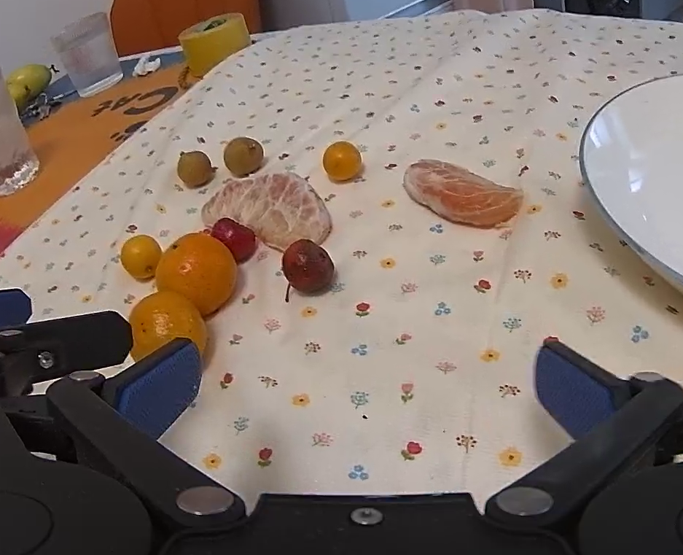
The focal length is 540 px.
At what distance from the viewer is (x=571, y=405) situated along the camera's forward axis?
0.367 feet

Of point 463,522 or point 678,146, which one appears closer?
point 463,522

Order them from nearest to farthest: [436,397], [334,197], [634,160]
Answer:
[436,397] → [634,160] → [334,197]

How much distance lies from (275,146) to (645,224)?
261 millimetres

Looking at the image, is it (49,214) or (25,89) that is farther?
(25,89)

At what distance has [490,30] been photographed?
0.447 m

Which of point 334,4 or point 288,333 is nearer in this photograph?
point 288,333

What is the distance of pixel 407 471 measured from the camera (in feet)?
0.607

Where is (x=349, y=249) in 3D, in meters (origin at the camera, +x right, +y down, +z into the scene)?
(0.004, -0.014, 0.284)

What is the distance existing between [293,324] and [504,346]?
0.097m

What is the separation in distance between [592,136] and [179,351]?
0.721 feet

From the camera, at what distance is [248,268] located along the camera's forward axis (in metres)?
0.293

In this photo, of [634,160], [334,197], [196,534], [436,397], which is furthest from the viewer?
[334,197]

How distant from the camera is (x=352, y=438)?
20.1cm

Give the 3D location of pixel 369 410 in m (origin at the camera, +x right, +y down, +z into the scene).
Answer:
(0.011, 0.052, 0.209)

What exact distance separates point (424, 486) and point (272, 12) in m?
1.168

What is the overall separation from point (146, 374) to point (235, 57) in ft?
1.598

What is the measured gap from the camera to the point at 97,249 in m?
0.346

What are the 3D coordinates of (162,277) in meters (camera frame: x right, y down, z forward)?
(-0.089, 0.001, 0.261)

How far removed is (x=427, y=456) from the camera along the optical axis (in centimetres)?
18.7

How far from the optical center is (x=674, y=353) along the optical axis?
0.593 ft

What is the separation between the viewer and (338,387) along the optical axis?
0.723 feet

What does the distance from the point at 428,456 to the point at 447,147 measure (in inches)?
8.43
